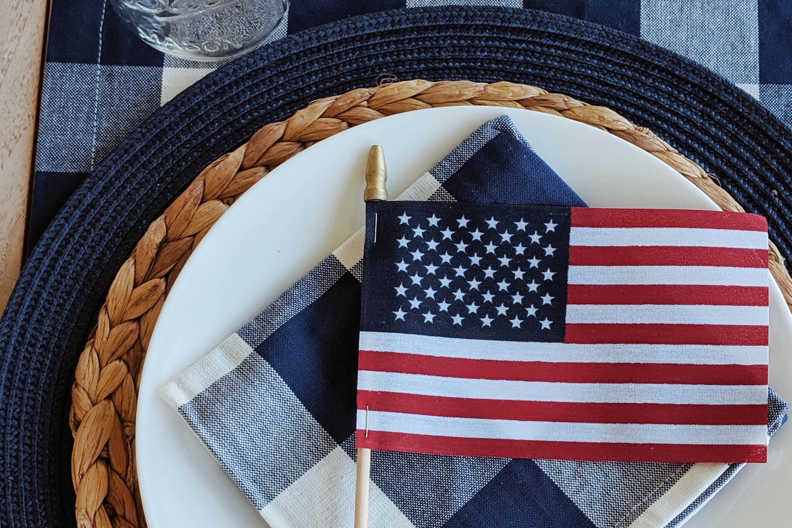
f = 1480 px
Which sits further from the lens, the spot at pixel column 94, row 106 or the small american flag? spot at pixel column 94, row 106
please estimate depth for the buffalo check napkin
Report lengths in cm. 56.2
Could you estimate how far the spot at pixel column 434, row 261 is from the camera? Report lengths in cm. 57.0
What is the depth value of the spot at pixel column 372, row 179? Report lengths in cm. 57.8
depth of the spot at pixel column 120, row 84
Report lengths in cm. 65.1
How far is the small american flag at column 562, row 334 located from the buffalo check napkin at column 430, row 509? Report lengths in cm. 8.4
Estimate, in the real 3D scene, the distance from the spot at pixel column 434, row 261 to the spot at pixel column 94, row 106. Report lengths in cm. 18.6
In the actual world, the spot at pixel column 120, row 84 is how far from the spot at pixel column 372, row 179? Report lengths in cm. 14.5
